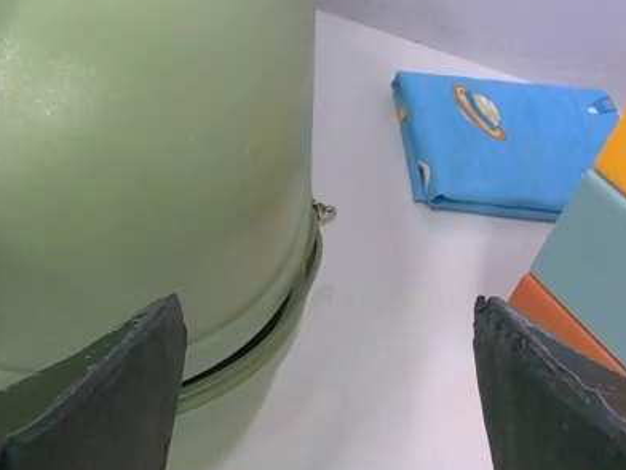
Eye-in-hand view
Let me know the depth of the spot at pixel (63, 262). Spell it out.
nineteen centimetres
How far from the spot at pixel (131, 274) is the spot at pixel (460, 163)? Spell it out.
thirty-three centimetres
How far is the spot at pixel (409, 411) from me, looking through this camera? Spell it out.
thirty-seven centimetres
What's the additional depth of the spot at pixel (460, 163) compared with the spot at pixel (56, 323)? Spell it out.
twenty-nine centimetres
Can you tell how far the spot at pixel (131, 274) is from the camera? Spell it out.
twenty centimetres
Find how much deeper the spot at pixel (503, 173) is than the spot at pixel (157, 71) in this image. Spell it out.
thirty centimetres
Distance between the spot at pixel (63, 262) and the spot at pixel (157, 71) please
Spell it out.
six centimetres
